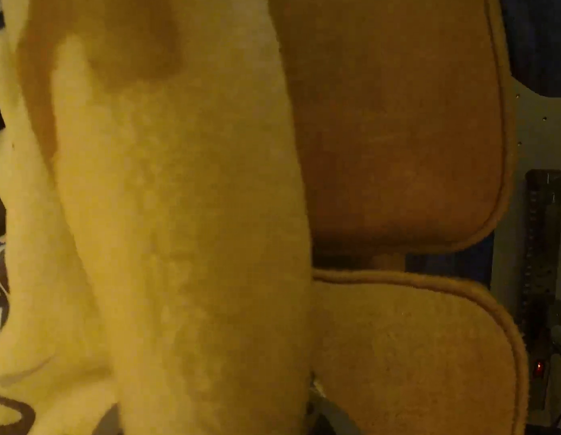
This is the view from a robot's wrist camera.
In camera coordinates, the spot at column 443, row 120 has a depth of 0.203 meters.
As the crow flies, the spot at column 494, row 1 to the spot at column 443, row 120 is 0.090 meters.
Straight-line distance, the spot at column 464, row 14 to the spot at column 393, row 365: 0.185 meters.
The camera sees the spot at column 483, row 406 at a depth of 0.173 meters.
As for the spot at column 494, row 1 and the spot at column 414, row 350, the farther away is the spot at column 494, row 1.
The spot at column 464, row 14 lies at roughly 0.210 meters from the camera.
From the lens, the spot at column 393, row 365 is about 0.179 meters away.
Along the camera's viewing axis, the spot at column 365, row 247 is 0.223 meters out.
